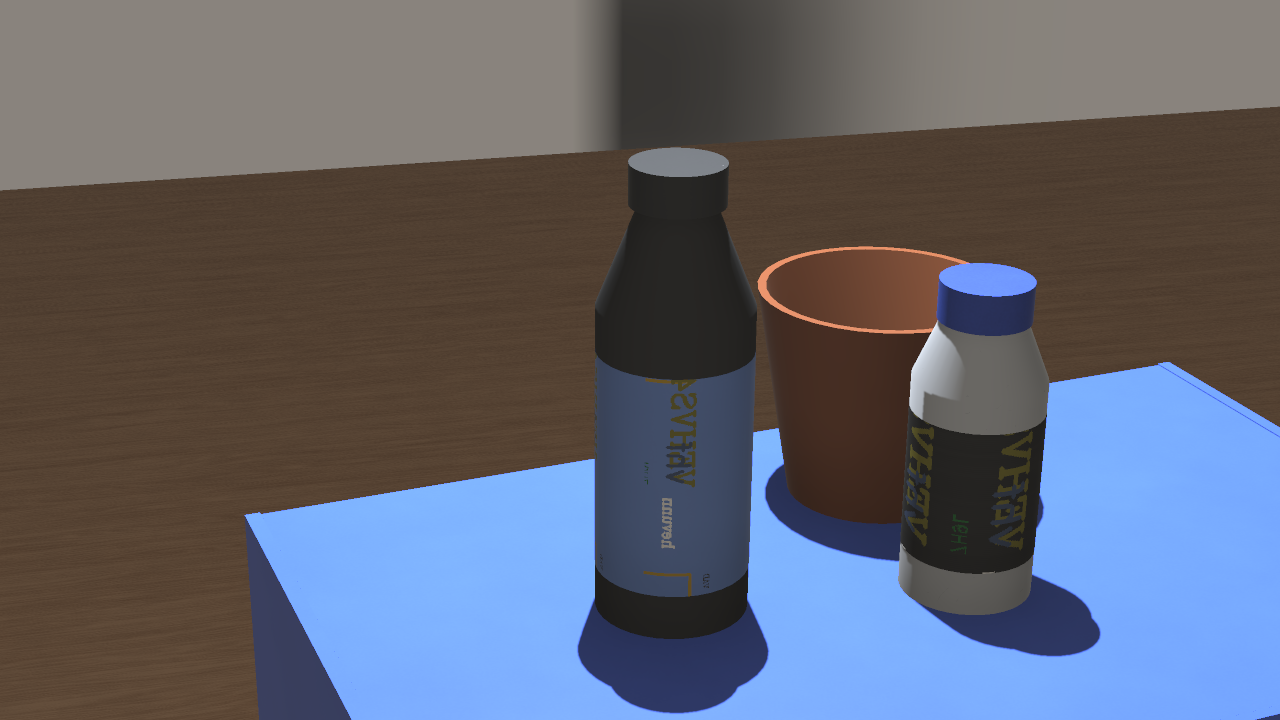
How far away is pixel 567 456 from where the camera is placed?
3867 mm

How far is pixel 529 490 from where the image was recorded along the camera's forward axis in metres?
0.743

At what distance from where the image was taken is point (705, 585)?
2.104ft

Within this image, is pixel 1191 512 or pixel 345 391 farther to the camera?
pixel 345 391

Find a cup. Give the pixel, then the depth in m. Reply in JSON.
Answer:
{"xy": [848, 371], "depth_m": 0.691}

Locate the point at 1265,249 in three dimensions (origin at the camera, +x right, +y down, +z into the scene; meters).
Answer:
(1.514, -0.268, 4.996)

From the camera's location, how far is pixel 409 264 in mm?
4840

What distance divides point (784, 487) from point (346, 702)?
0.668 feet

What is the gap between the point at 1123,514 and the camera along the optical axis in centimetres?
73.0

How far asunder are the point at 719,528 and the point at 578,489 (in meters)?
0.118

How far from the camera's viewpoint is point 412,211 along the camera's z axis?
5.205m

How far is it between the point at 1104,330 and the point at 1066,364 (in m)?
0.230

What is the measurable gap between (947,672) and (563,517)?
15.8cm

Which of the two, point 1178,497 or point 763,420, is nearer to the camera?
point 1178,497

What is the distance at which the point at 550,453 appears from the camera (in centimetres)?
387.8

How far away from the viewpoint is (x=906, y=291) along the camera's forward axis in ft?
2.488

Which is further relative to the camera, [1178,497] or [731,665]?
[1178,497]

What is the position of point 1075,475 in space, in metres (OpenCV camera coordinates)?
(0.160, 0.042, 0.759)
